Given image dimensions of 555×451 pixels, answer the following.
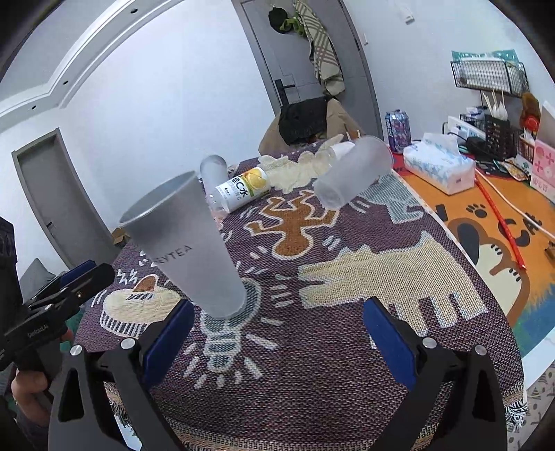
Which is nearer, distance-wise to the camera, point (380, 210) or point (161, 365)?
point (161, 365)

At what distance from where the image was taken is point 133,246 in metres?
0.45

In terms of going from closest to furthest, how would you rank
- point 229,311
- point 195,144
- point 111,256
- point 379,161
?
point 229,311, point 379,161, point 195,144, point 111,256

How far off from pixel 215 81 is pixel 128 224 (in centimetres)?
186.9

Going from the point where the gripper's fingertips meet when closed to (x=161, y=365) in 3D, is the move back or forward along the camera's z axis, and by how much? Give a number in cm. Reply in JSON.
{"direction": "back", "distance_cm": 6.1}

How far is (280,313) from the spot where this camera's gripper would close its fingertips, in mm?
93

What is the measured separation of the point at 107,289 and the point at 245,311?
0.36 meters

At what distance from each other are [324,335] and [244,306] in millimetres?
99

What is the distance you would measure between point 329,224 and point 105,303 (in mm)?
447

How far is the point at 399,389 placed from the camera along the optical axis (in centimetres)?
11.2

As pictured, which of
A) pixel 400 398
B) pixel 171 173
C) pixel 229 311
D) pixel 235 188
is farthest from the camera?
pixel 171 173

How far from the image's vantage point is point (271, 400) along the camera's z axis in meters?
0.14

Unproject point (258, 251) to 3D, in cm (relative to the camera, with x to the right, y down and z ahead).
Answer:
(-2.8, 2.0, 31.0)

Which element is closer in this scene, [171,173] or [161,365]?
[161,365]

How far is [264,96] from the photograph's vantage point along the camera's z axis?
148.8cm

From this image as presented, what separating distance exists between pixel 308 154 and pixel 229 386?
0.56 metres

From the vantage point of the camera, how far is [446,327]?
0.13 m

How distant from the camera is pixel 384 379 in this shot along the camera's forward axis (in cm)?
12.4

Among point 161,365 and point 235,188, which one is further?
point 235,188

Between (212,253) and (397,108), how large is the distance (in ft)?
5.32

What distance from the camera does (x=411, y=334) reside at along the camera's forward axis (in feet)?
0.23

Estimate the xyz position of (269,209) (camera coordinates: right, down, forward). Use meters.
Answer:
(-0.015, -0.054, 0.402)

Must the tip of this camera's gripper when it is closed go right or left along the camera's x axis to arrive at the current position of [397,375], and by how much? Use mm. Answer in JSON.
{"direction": "right", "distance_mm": 48}

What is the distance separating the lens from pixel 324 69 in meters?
1.20

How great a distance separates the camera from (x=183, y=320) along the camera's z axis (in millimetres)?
97

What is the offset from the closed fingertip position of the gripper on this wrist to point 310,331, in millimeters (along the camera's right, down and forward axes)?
(30, 52, 57)

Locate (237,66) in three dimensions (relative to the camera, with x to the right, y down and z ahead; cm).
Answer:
(-33.4, -141.7, 131.8)
